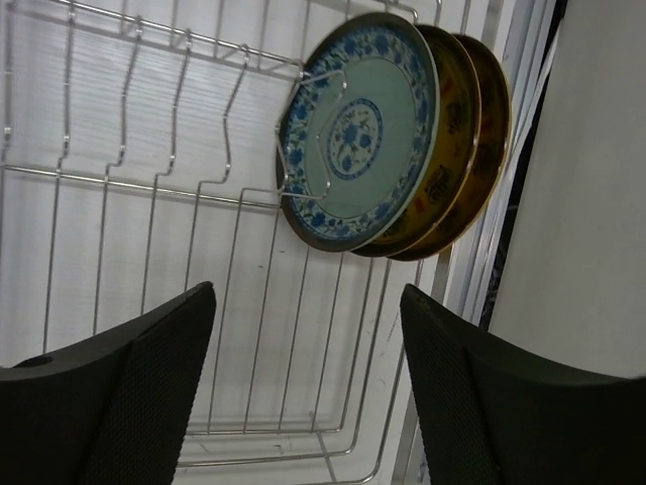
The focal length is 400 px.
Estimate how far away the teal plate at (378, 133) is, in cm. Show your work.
Real span ~ 14.8 cm
Edges: (311, 246), (406, 22)
Span in pixels = sqrt((406 - 311)**2 + (246 - 22)**2) = 243 px
Depth = focal length * real span / span in pixels = 400 * 14.8 / 243 = 24.4 cm
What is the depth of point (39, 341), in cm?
29.7
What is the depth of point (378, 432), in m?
0.40
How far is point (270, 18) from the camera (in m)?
0.30
